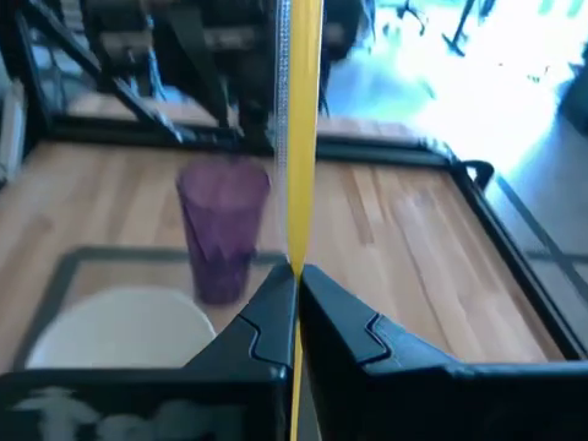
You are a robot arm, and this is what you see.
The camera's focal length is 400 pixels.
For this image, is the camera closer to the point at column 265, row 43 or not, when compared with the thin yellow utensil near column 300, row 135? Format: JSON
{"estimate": false}
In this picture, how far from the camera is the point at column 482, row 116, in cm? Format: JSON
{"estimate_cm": 300.1}
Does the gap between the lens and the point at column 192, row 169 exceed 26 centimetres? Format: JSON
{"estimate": true}
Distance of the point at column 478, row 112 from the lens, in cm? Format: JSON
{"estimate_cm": 304.9}
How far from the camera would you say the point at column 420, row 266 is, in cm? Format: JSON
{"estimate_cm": 55.2}
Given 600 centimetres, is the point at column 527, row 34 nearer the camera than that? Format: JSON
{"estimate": true}
